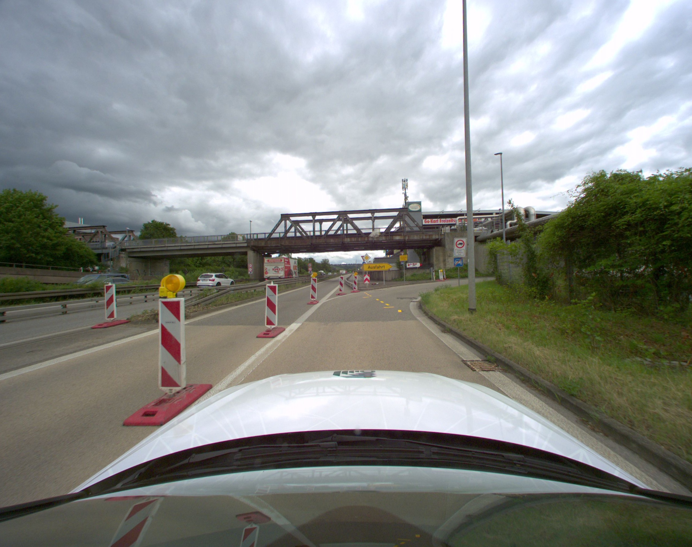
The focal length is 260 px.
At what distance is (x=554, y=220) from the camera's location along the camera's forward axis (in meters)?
7.74

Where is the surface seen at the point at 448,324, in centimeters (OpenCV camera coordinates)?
(254, 135, 673)

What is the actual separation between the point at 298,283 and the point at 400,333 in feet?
74.7

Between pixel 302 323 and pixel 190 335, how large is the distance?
290 cm

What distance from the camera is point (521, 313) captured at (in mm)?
7382

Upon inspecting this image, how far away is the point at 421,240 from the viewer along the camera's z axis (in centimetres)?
4111

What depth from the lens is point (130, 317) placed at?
950 cm

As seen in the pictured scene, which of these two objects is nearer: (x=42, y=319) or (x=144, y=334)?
(x=144, y=334)

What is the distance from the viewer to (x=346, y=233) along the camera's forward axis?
4886cm

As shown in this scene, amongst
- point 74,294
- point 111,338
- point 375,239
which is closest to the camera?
point 111,338

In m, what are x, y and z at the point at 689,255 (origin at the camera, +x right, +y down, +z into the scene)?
(6.82, -0.33, 5.22)

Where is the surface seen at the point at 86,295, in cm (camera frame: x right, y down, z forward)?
(-1637, 142, 1604)

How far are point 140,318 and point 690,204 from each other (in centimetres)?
1344

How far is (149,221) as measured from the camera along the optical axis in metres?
58.7

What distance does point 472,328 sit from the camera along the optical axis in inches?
233

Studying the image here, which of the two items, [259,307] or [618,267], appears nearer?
[618,267]

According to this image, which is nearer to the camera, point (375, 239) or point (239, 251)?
point (375, 239)

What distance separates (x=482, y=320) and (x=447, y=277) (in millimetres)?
29922

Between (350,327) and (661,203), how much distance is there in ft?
23.0

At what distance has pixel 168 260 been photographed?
54997mm

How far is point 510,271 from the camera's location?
1340 centimetres

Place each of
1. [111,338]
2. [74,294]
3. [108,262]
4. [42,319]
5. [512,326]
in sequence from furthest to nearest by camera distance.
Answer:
[108,262] > [74,294] > [42,319] > [111,338] > [512,326]

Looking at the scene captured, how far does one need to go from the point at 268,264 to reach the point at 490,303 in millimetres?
26295
